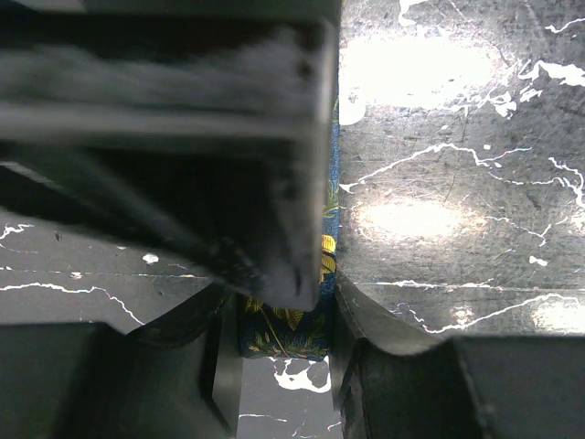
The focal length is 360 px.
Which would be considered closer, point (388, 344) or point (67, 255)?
point (388, 344)

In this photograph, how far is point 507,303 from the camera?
16.0 centimetres

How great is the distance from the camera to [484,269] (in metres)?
0.153

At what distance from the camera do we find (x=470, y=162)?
137 mm

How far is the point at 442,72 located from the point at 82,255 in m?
0.161

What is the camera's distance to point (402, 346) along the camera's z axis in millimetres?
65

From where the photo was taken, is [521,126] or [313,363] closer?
[521,126]

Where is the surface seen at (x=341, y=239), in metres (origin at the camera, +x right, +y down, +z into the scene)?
(0.020, 0.007, 0.149)

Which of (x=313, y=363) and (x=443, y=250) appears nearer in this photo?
(x=443, y=250)

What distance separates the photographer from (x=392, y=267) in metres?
0.154

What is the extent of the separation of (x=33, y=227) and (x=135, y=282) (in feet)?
0.155

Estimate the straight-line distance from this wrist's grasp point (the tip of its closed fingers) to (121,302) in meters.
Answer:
0.079

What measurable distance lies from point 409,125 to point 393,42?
29 millimetres

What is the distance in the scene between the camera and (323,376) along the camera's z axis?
17.6 cm

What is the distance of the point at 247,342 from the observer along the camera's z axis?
0.119 metres

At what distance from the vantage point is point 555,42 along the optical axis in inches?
4.78

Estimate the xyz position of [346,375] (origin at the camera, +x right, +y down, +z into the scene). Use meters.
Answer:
(0.014, 0.041, 0.095)

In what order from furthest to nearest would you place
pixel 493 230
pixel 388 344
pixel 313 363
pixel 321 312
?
pixel 313 363
pixel 493 230
pixel 321 312
pixel 388 344

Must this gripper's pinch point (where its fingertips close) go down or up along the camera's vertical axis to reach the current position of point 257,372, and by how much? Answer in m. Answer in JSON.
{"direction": "down", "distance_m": 0.055}

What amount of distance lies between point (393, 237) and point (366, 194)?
0.022 metres

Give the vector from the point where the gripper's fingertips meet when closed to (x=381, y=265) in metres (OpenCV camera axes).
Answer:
(0.040, -0.001, 0.004)

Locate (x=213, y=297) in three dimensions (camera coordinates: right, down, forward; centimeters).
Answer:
(-2.2, 2.1, 9.9)

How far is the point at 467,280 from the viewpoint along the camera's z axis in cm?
15.5

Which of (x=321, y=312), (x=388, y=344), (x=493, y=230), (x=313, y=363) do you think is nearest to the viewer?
(x=388, y=344)

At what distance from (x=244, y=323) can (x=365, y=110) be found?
0.086 meters

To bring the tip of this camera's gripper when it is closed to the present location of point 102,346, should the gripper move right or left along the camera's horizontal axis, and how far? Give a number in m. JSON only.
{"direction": "left", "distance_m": 0.018}

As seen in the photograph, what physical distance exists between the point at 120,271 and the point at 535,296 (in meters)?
0.185
